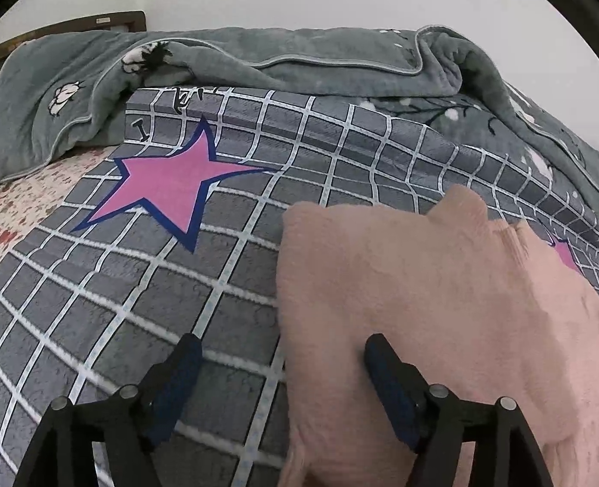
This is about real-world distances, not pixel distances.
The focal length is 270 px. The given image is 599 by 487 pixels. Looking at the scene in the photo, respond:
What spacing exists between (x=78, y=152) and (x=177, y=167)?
0.263 m

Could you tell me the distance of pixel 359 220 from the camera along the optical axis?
6.77 inches

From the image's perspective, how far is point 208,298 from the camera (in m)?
0.129

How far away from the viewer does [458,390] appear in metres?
0.097

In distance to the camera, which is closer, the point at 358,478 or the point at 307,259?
the point at 358,478

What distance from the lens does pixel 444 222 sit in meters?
0.195

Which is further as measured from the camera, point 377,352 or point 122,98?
point 122,98

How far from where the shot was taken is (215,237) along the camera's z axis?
16.2 cm

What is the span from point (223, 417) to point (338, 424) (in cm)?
4.6

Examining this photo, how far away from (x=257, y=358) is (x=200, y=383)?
0.028m

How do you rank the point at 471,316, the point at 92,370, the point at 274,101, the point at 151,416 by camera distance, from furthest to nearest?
the point at 274,101 > the point at 471,316 > the point at 92,370 > the point at 151,416

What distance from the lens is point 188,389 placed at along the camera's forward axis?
80 millimetres

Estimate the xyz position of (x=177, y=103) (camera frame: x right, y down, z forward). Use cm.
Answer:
(-13.0, -15.8, 24.0)

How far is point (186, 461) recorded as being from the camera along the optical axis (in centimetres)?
6.8

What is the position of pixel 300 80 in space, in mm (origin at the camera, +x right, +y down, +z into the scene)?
(4, -192, 269)

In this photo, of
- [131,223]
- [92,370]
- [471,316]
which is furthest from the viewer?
[131,223]

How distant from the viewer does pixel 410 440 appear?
5.8cm

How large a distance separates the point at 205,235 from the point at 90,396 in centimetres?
11.8

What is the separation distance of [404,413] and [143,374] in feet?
0.349

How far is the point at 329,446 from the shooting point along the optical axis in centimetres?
7.7

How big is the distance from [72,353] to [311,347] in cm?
12.1

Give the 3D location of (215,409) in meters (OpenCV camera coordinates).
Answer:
(-0.033, 0.066, 0.087)

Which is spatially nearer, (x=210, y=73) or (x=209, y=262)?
(x=209, y=262)
